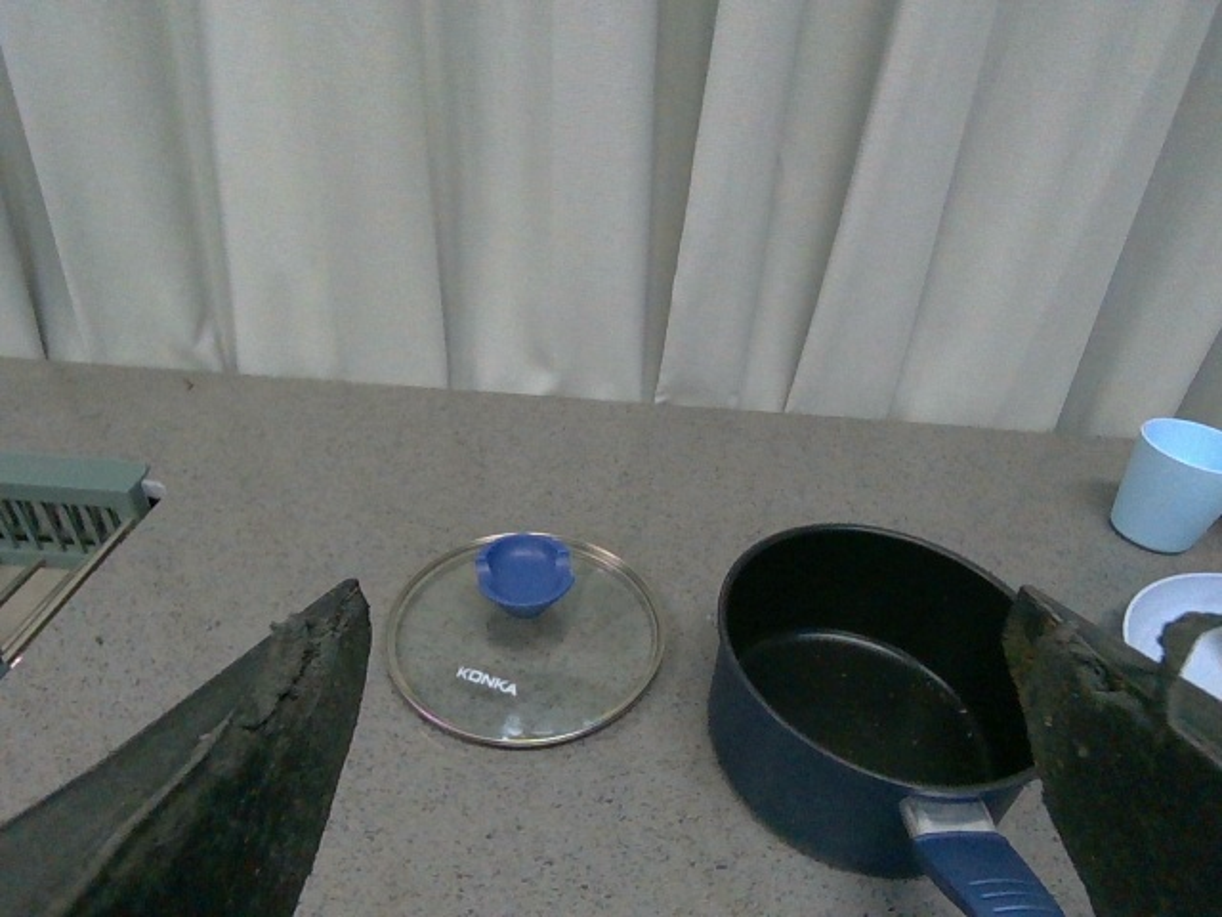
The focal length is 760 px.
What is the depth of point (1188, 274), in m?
0.650
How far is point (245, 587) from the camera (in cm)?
49.4
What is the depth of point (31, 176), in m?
0.644
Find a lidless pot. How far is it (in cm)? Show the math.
Pixel: (867, 726)
Edge pixels: (840, 525), (893, 875)
Size in the image = √((893 − 840)² + (875 − 525)²) = 354 px
Physical size ≈ 18.0 cm
Distance = focal length × physical size / size in the image = 760 × 18.0 / 354 = 38.6 cm
